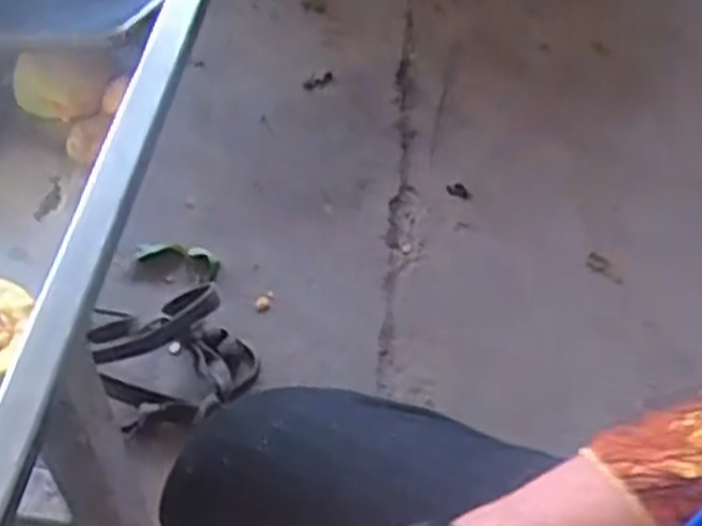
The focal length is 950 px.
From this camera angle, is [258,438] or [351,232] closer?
[258,438]

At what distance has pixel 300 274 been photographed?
999 millimetres

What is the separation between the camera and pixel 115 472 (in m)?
0.631

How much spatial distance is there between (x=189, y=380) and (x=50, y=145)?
390 millimetres

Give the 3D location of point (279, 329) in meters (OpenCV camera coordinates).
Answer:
(-0.072, 0.067, 0.955)

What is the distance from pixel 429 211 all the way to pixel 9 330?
704 millimetres

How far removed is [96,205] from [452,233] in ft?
2.221

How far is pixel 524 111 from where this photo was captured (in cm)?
118.0

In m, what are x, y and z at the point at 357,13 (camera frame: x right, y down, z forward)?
(0.009, -0.331, 1.254)

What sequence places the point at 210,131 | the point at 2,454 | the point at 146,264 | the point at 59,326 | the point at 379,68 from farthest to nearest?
1. the point at 379,68
2. the point at 210,131
3. the point at 146,264
4. the point at 59,326
5. the point at 2,454

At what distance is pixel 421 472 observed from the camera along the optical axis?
432mm

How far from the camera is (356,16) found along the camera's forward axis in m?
1.248

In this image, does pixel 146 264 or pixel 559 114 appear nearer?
pixel 146 264

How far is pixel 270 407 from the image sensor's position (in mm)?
454

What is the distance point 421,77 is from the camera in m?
1.221

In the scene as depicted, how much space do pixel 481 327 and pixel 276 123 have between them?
354mm

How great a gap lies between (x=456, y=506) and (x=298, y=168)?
28.22 inches

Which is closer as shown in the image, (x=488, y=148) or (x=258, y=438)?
(x=258, y=438)

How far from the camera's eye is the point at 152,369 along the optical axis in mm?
913

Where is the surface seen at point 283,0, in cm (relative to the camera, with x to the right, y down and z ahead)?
(-9.0, -35.1, 126.0)

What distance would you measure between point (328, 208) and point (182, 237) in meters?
0.166

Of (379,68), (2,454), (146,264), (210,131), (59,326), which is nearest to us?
(2,454)

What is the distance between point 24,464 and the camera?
0.375 metres
